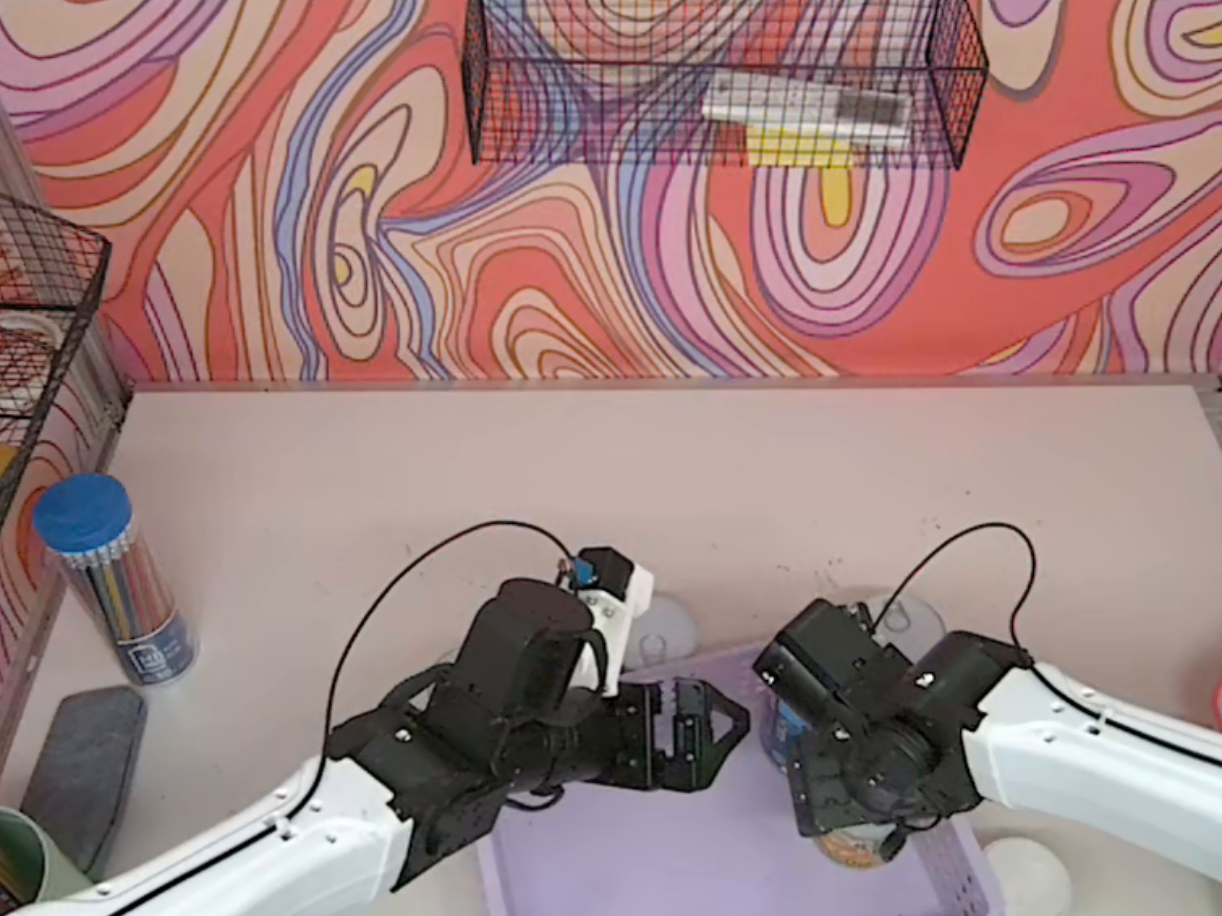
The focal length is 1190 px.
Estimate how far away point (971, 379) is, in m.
1.26
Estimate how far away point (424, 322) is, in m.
1.21
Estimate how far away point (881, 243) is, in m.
1.13
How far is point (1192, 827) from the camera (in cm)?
51.1
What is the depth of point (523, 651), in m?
0.62
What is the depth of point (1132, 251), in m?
1.15
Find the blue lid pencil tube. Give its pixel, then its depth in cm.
(159, 644), 97.1 cm
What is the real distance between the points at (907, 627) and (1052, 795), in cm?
40.5
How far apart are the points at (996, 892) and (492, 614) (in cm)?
43.5
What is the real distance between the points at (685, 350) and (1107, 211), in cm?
42.7
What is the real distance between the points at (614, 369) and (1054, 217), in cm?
46.0
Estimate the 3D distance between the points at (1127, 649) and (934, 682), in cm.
48.7
